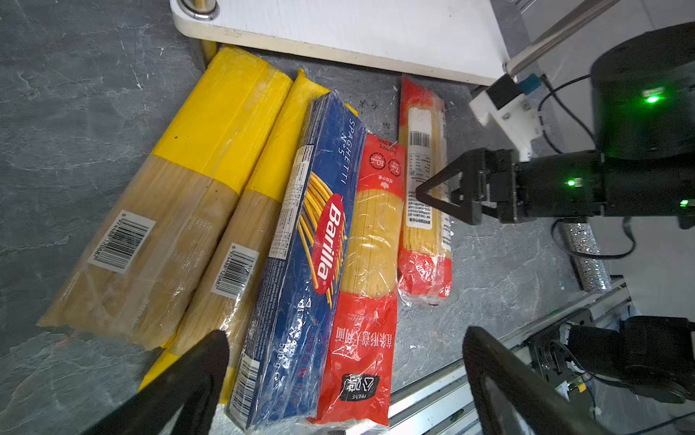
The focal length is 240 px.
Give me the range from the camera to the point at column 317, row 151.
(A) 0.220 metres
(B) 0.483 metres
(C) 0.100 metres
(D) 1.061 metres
(A)

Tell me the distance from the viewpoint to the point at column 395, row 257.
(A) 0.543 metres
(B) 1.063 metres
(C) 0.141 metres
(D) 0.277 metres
(D)

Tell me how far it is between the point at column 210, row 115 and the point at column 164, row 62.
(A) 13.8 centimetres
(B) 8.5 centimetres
(B)

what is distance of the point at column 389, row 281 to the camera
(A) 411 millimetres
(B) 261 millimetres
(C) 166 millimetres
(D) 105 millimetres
(B)

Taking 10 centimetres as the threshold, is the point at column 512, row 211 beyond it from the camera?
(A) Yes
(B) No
(A)

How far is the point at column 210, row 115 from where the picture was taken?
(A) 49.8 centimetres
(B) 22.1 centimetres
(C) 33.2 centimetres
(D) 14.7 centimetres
(B)

